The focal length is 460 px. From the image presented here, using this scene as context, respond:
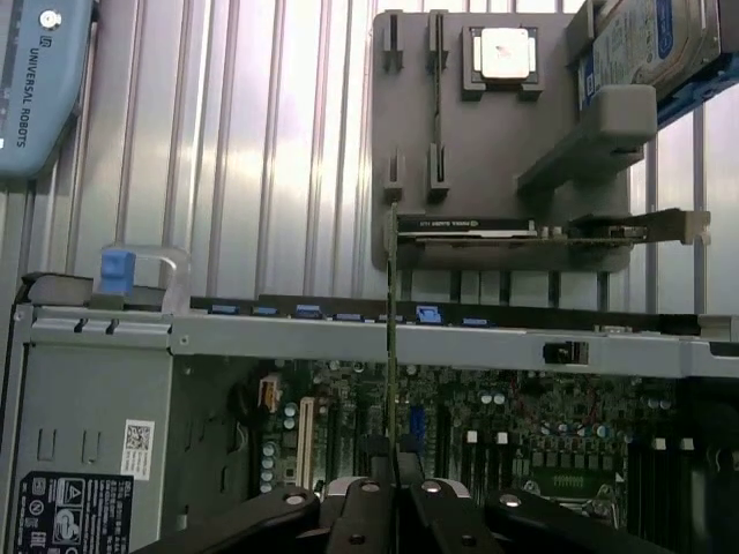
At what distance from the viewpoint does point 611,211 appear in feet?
1.201

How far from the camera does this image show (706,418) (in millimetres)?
325

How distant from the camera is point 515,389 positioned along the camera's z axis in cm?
34.4

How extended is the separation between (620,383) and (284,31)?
1.301ft

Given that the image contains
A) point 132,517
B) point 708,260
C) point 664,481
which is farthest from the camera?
point 708,260

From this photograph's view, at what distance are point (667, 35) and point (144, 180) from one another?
0.381 m

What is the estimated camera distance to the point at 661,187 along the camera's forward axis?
375 mm

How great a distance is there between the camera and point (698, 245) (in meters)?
0.371

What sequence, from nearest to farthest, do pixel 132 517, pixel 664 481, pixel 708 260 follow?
pixel 132 517
pixel 664 481
pixel 708 260

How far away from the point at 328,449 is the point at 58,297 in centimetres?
20.4

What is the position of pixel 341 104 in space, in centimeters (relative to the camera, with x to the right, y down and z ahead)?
(-2.3, -15.0, 38.2)

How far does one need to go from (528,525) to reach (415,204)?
0.294m

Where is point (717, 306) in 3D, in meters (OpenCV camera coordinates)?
(0.285, 0.020, 0.367)

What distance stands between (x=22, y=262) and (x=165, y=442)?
0.270m

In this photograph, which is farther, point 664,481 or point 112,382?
point 664,481

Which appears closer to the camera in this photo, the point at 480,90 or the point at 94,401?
the point at 94,401

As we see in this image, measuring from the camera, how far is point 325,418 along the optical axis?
343 mm

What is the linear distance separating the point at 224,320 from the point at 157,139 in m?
0.254

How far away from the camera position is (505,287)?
1.213 feet

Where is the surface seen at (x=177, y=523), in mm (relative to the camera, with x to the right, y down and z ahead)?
(-92, 116, 217)

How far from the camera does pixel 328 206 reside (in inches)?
14.76

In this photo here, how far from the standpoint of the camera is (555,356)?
19.7 centimetres
